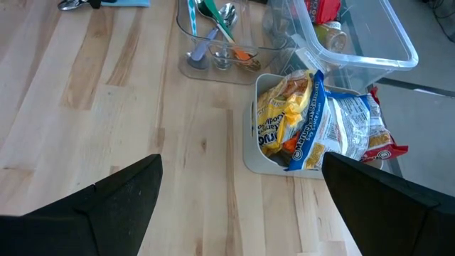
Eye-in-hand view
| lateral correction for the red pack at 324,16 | right |
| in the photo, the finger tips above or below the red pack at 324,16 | below |
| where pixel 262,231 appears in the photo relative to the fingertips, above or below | below |
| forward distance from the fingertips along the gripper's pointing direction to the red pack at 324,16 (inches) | 14.0 |
